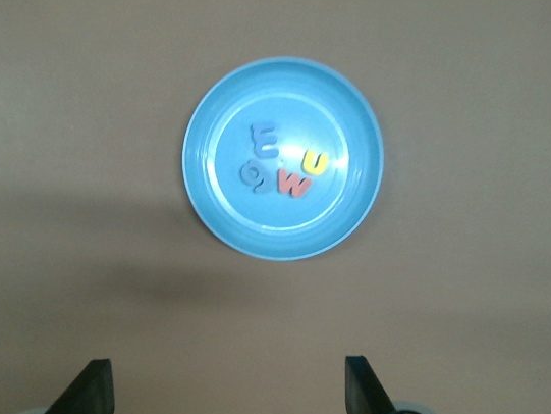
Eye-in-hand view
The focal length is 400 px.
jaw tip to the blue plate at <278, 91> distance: 30.1 centimetres
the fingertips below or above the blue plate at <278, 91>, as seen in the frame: below
